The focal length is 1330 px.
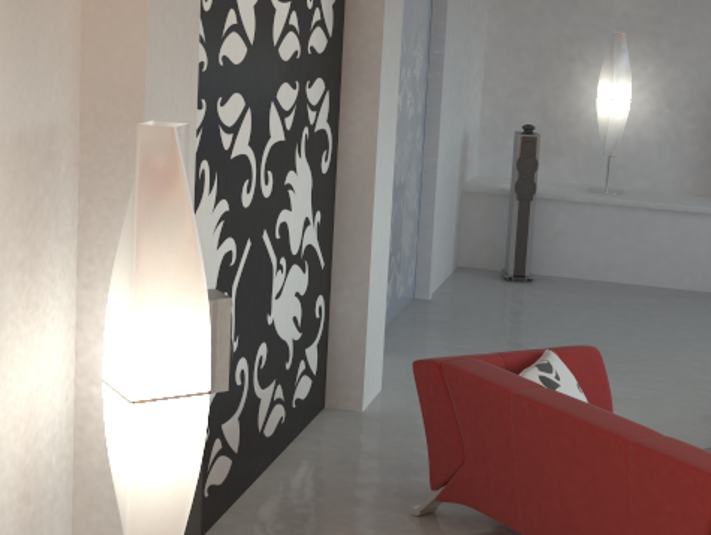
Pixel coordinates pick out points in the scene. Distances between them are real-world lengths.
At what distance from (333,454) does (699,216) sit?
15.3 feet

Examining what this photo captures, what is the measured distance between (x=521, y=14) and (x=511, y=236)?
1889 millimetres

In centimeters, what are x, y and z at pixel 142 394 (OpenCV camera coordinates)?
(-56, 33, 359)

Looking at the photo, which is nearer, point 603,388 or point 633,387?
point 603,388

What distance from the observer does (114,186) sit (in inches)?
153

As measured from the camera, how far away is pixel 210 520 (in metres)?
5.38

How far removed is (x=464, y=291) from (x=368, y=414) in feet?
9.50

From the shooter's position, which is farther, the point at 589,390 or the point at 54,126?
the point at 589,390

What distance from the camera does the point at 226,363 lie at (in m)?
4.54

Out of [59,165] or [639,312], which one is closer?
[59,165]

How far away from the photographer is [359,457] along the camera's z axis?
6.22 m

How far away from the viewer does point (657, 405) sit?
7173 millimetres

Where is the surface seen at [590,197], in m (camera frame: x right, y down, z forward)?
(1.79, -0.53, 9.99)

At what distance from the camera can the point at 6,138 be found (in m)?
3.50

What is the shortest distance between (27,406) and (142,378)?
416mm

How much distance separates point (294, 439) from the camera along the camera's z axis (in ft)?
21.1

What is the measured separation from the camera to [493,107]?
10.7 metres

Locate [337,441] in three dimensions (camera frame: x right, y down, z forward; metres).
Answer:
(-0.08, 0.83, 6.42)

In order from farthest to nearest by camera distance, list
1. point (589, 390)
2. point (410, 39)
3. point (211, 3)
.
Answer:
point (410, 39), point (589, 390), point (211, 3)

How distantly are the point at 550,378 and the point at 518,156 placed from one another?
471cm

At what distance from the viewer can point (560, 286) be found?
9.86 metres

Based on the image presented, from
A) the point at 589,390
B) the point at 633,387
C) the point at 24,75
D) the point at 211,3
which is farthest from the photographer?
the point at 633,387

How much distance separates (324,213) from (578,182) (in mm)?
4589
